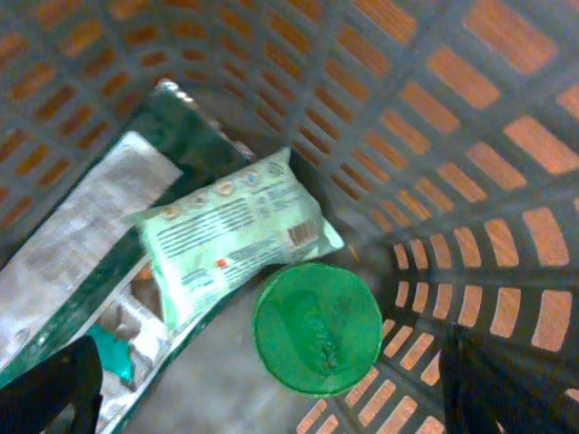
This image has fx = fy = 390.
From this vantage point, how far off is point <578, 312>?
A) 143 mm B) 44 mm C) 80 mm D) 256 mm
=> A
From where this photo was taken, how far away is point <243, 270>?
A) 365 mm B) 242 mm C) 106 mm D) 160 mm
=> B
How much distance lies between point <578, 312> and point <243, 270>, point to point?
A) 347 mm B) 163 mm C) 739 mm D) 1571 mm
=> B
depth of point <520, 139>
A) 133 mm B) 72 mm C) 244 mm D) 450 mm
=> A
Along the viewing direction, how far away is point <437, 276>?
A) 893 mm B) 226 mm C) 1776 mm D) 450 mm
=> B
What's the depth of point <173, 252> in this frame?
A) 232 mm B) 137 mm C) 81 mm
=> A
